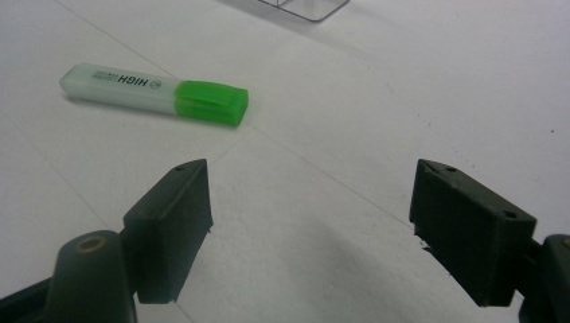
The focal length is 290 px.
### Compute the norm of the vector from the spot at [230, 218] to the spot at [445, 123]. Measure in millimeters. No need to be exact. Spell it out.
one hundred forty-four millimetres

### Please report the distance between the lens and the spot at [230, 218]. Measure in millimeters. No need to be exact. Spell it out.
one hundred forty-four millimetres

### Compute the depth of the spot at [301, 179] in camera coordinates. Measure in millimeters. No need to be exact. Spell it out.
one hundred fifty-eight millimetres

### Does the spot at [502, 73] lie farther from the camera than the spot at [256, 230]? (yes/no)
yes

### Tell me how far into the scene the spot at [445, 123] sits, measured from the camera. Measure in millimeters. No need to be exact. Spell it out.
one hundred eighty-three millimetres

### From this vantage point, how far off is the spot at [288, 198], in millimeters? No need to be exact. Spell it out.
one hundred fifty-one millimetres

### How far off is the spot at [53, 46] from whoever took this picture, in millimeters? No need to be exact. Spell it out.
two hundred twenty-nine millimetres

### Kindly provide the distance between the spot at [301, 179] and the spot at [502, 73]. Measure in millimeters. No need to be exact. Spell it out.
one hundred seventy-six millimetres

